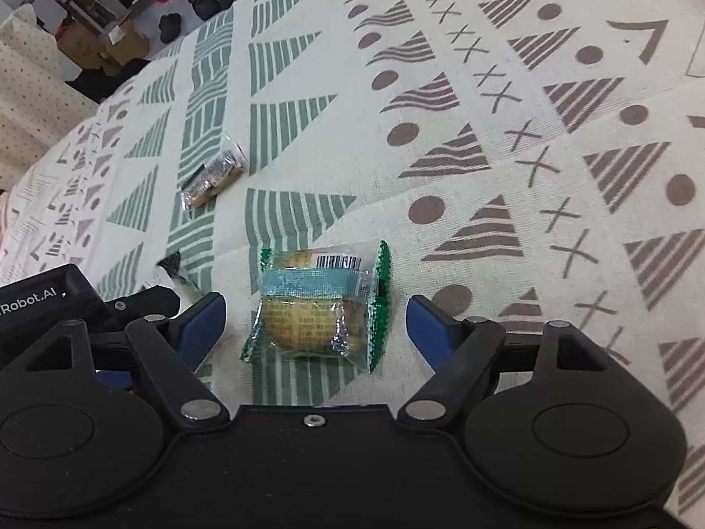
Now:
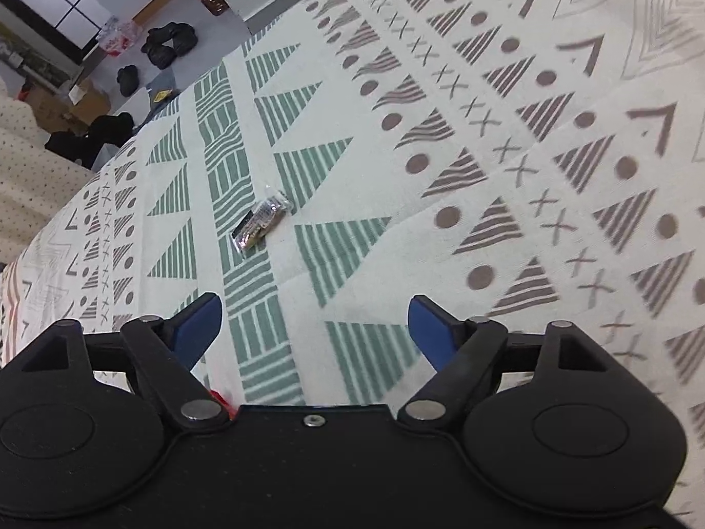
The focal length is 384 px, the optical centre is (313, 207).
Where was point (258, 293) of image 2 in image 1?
[194, 260]
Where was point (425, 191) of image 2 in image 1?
[405, 170]
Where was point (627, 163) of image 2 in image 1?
[683, 185]
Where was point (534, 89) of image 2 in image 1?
[572, 65]
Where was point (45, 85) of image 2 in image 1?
[90, 24]
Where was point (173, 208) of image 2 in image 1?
[146, 152]
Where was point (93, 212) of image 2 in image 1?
[82, 147]
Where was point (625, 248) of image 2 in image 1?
[660, 303]
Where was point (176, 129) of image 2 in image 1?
[171, 70]
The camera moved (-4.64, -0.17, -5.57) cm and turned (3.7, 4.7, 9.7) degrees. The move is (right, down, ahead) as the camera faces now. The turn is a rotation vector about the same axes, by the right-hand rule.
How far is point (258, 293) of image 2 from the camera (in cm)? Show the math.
Match in image 1: (194, 260)
Lens distortion: small
With the camera's turn undone = (194, 260) rotated by (-3.7, -4.7, -9.7) degrees = (170, 310)
Shift in x = 170 - 258 = -88 px
Pixels from centre = 170 - 313 = -143 px
Depth = (focal length * move right - pixels from centre * move ahead) / shift = (384 * (-4.64) - (-143) * (-5.57)) / (-88) = (-1781.76 - 796.51) / (-88) = -2578.27 / (-88) = 29.3 cm
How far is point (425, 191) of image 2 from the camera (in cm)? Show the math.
Match in image 1: (405, 170)
Lens distortion: small
With the camera's turn undone = (405, 170) rotated by (-3.7, -4.7, -9.7) degrees = (367, 183)
Shift in x = 367 - 425 = -58 px
Pixels from centre = 367 - 313 = 54 px
Depth = (focal length * move right - pixels from centre * move ahead) / shift = (384 * (-4.64) - 54 * (-5.57)) / (-58) = (-1781.76 - (-300.78)) / (-58) = -1480.98 / (-58) = 25.5 cm
